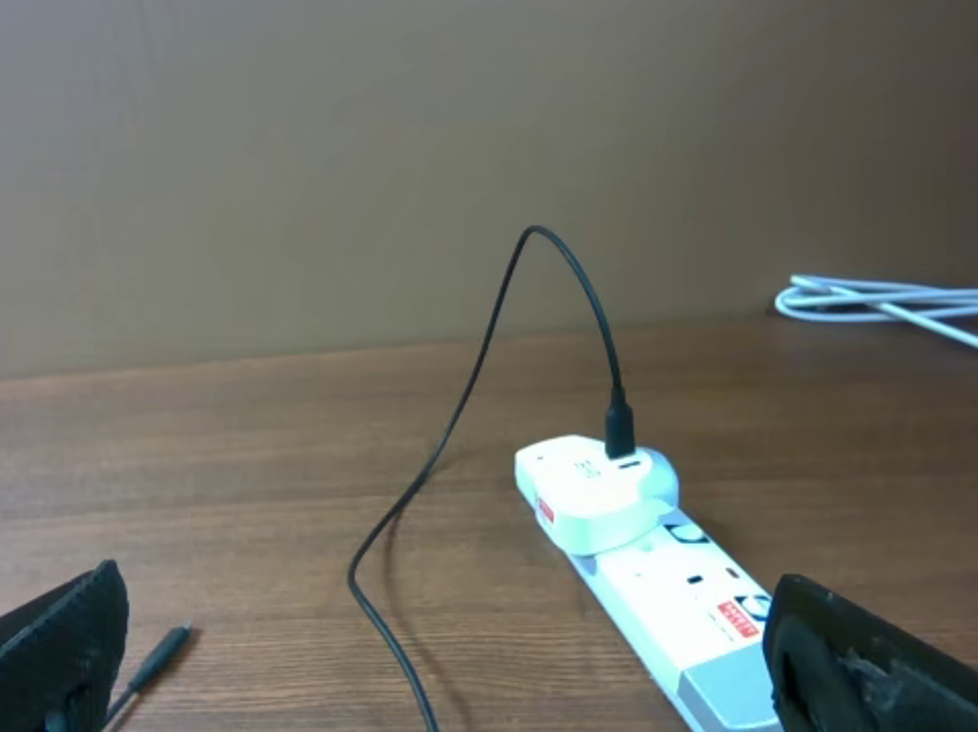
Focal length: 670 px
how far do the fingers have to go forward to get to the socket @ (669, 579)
approx. 16.4 cm
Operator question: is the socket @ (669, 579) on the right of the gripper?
yes
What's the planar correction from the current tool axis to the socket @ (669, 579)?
10.1 cm to the right and 14.6 cm down
